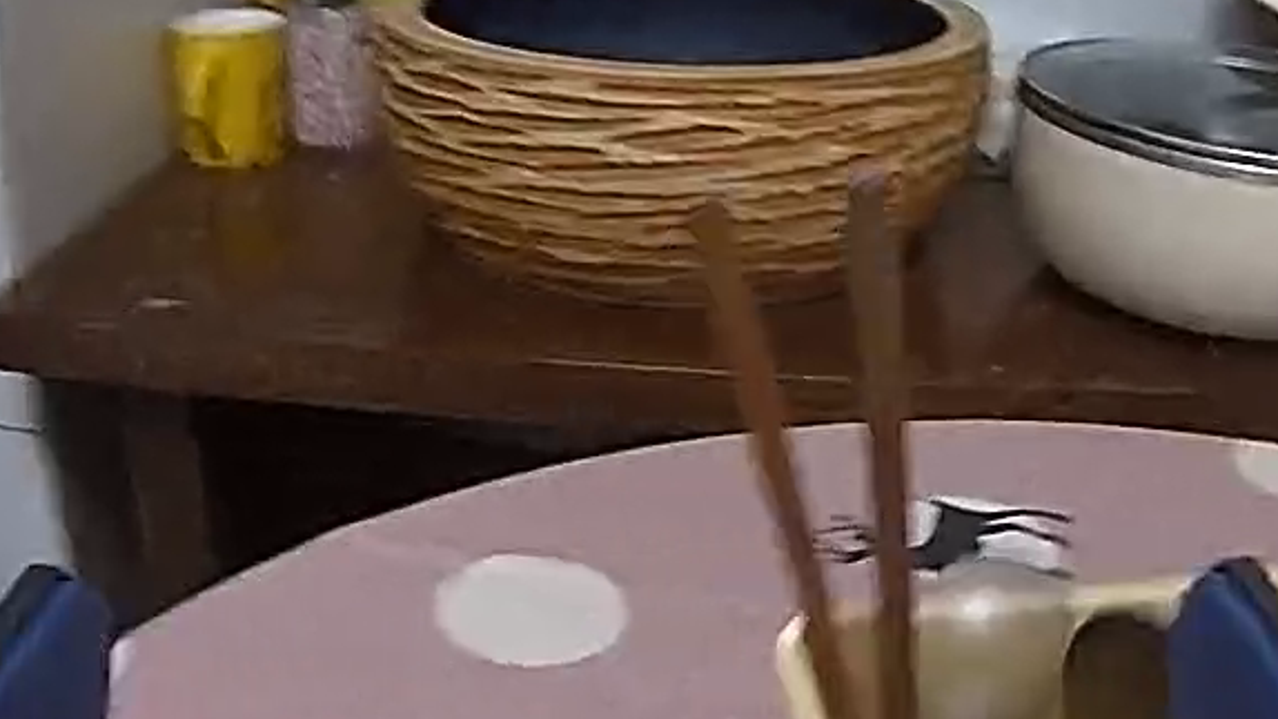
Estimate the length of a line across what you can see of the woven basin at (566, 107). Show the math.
True size ≈ 33.1 cm
Edges: (392, 134), (974, 134)
Size in the image = 974 - 392 = 582 px
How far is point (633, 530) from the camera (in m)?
0.547
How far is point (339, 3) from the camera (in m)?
1.001
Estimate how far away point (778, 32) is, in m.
0.979
